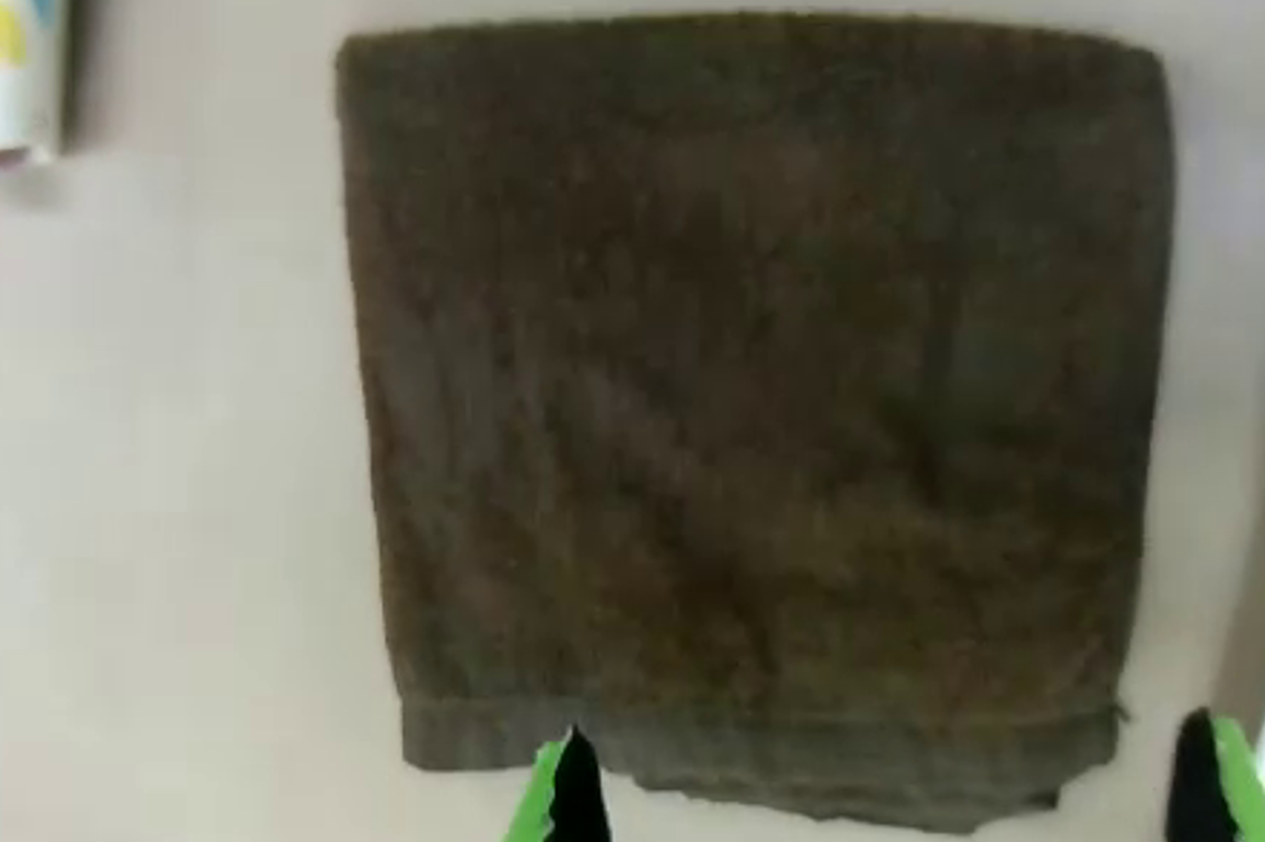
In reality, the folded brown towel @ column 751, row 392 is 16.2 centimetres wide.
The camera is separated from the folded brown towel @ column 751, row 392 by 20.2 centimetres.
